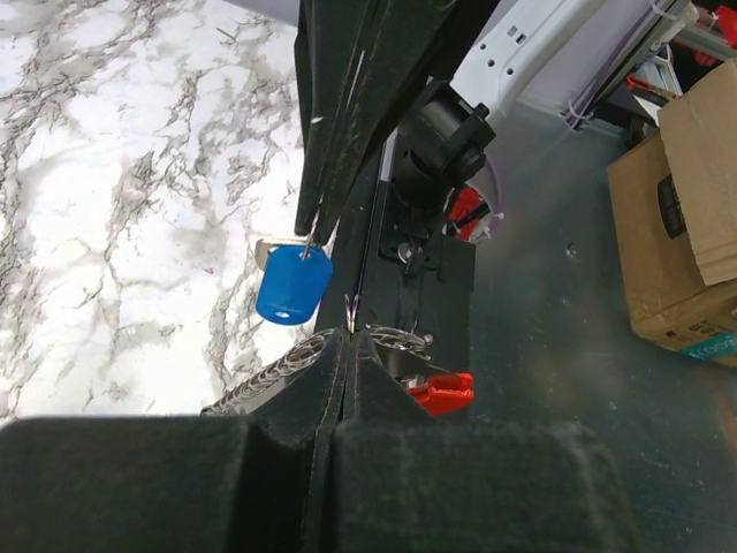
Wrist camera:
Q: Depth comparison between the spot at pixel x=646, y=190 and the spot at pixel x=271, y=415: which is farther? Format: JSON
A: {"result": "spot at pixel x=646, y=190"}
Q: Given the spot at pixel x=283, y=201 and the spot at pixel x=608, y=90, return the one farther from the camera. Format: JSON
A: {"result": "spot at pixel x=608, y=90"}
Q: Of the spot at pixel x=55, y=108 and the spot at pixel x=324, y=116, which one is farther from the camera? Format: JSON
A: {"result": "spot at pixel x=55, y=108"}
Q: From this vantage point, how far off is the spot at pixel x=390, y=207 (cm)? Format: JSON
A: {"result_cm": 51.8}
